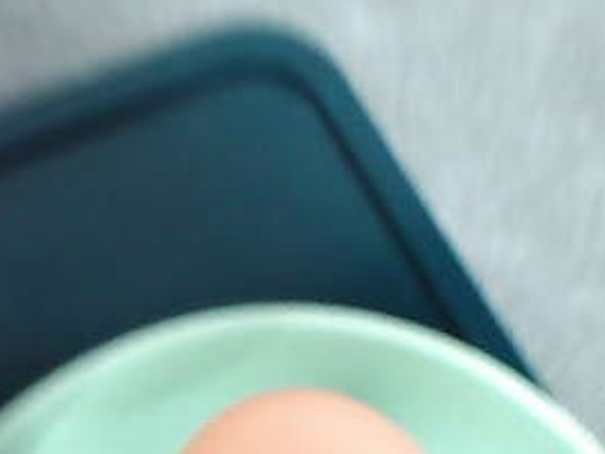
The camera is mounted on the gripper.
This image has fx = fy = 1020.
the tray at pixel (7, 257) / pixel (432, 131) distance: 11.3 centimeters
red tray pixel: Red tray not found
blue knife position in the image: Not in view
